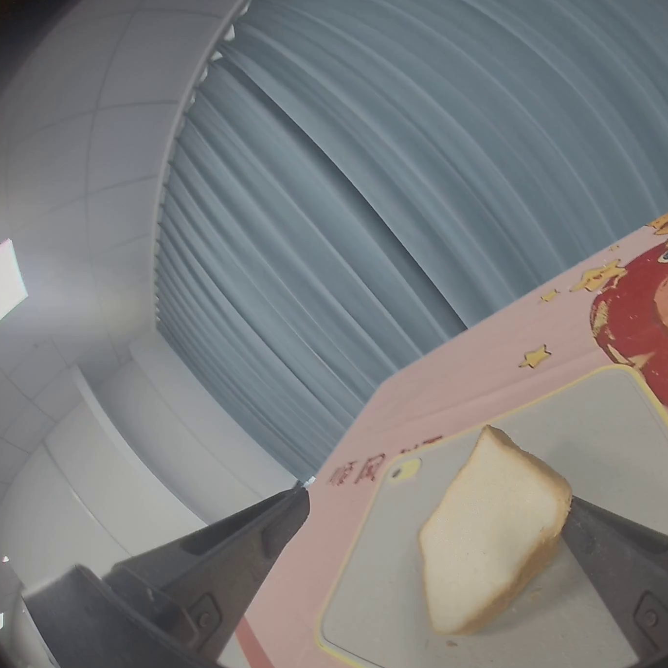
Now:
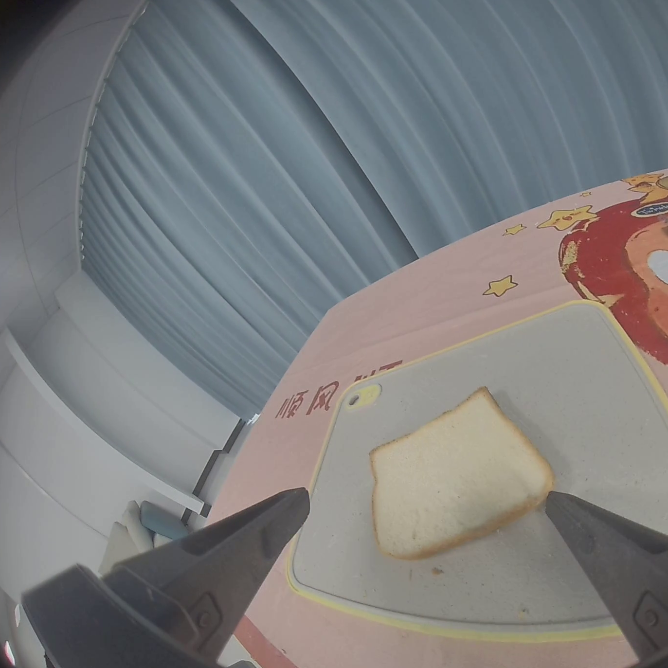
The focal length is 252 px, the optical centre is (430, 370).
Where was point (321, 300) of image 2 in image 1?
[379, 373]
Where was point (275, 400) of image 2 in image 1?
[328, 467]
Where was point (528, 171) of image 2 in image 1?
[561, 232]
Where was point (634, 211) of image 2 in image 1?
[661, 257]
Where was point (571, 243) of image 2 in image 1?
[602, 304]
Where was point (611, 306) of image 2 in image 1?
[641, 368]
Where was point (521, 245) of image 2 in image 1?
[555, 312]
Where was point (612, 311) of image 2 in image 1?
[643, 373]
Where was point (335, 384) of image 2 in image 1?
[382, 456]
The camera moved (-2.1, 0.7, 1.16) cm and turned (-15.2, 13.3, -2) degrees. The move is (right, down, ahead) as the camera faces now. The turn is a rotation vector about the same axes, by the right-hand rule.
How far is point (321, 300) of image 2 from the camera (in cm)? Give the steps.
Same point in image 1: (379, 373)
Lens distortion: too large to triangulate
Depth by eye ≈ 121.6 cm
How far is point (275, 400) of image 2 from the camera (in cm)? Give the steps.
Same point in image 1: (328, 467)
Lens distortion: too large to triangulate
Depth by eye ≈ 38.2 cm
